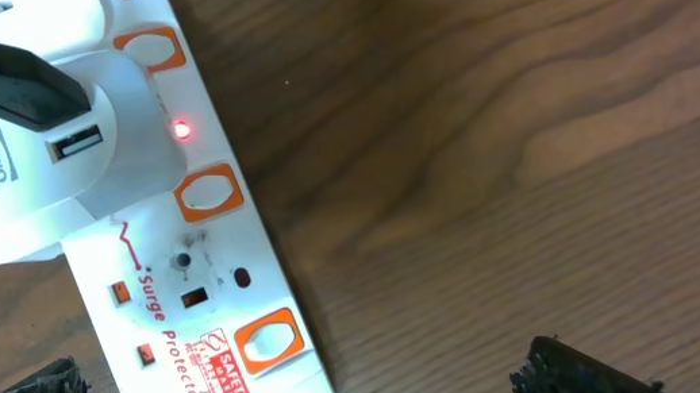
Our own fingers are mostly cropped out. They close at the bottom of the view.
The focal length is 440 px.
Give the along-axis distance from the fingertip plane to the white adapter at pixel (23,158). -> 1.0 inches
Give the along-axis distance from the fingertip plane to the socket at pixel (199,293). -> 1.8 inches
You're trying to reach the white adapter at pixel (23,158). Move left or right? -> left
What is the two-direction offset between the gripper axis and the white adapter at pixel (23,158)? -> 2.4 inches to the left, 1.7 inches up
